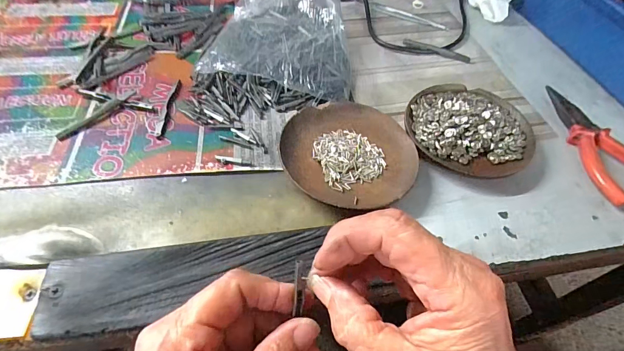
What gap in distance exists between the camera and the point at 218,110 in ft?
1.085

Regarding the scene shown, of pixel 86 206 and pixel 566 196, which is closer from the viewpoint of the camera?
pixel 86 206

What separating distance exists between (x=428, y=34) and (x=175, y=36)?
12.17 inches

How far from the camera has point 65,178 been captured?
281 mm

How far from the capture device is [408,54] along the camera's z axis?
0.413 meters

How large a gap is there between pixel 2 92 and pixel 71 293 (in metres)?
0.244

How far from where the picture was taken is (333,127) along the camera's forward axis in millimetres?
319

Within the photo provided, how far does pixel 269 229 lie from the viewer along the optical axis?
0.265m

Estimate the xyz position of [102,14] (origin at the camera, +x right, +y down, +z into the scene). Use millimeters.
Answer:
(-258, -198, 431)

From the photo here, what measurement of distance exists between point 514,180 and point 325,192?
170 mm

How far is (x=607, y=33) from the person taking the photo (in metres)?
0.373

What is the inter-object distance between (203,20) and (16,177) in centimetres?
25.5

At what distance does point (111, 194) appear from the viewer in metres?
0.276

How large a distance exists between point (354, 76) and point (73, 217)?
29.0 cm

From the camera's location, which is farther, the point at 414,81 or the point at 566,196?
the point at 414,81

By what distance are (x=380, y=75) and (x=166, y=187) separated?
253mm

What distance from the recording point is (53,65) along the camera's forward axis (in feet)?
1.204

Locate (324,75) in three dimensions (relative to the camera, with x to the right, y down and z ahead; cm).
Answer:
(1.3, -10.1, 35.4)

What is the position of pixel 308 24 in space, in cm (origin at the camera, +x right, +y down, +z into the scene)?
(-0.4, -16.9, 39.1)

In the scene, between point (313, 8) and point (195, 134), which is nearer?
point (195, 134)

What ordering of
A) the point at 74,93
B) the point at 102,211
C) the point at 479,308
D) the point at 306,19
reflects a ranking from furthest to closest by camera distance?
the point at 306,19
the point at 74,93
the point at 102,211
the point at 479,308

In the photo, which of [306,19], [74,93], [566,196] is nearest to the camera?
[566,196]

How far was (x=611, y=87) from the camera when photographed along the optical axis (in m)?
0.384
